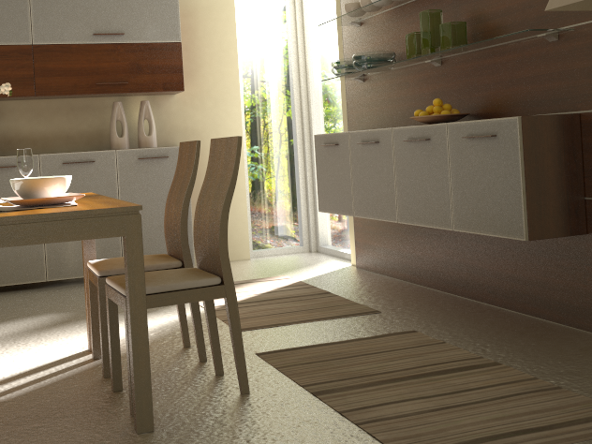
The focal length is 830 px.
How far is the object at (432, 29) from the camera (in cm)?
479.7
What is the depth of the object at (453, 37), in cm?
462.3
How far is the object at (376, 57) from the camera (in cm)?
552.0
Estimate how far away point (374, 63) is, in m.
5.49
